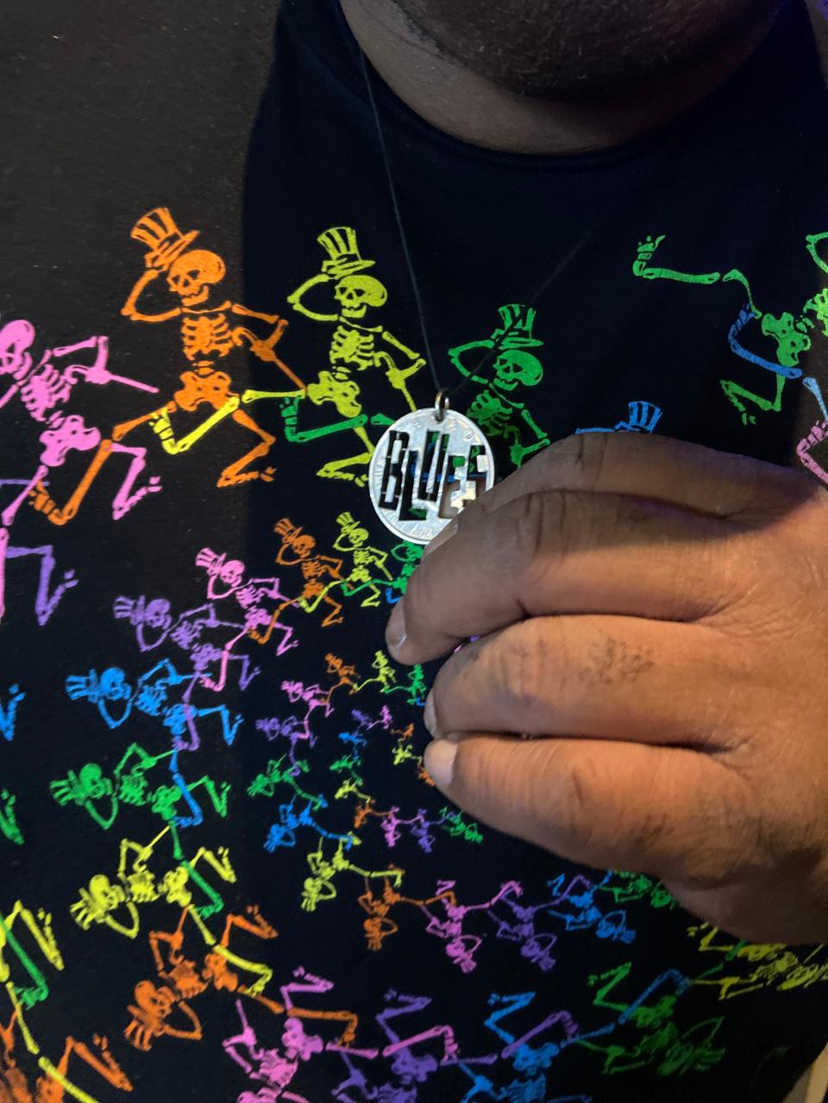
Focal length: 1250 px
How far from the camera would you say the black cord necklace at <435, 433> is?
Approx. 0.268 m
